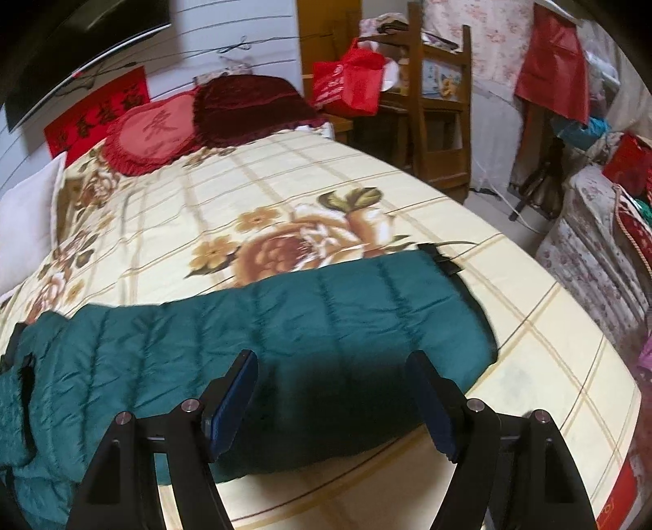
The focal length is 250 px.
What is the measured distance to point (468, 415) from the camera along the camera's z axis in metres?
0.065

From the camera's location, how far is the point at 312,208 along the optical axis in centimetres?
30.0

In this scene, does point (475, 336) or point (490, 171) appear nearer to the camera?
point (475, 336)

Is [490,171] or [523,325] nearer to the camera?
[523,325]

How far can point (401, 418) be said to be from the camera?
0.421 feet

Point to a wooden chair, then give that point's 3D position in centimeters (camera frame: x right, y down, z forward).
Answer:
(440, 106), at (43.1, -70.2, 70.4)

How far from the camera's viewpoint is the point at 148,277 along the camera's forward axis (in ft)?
0.792

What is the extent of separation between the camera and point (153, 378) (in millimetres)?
137

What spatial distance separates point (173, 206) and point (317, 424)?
1.294ft

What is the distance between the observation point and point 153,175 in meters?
0.587

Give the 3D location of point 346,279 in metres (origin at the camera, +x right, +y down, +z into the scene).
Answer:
(0.014, -0.008, 0.189)

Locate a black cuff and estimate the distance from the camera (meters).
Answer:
(442, 261), 0.179 meters

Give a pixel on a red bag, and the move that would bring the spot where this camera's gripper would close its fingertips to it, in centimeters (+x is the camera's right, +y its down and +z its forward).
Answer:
(355,82), offset (9.5, -77.8, 54.0)

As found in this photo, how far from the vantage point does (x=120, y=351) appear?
14.1cm

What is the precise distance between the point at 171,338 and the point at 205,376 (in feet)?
0.158

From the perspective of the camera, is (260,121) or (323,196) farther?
(260,121)

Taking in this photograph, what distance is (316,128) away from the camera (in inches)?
27.52

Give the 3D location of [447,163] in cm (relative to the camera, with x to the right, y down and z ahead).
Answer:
(49.9, -52.7, 87.2)

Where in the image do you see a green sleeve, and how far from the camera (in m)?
(326,310), 0.173 m

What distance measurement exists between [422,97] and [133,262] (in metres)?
0.947

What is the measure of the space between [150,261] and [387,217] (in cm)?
30.0
